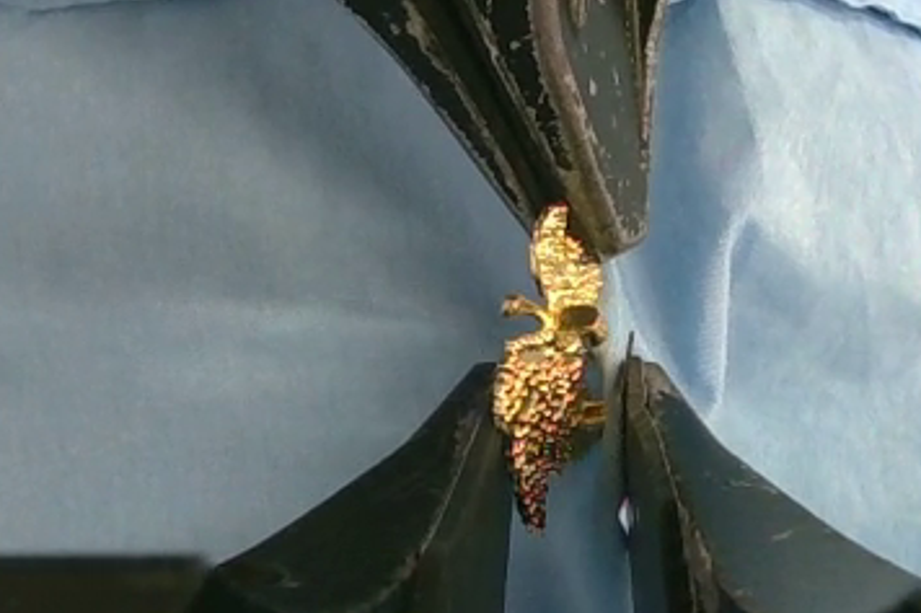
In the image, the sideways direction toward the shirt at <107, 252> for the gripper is left.
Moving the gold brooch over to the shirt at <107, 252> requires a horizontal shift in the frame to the left.
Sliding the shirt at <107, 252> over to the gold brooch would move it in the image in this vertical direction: down.
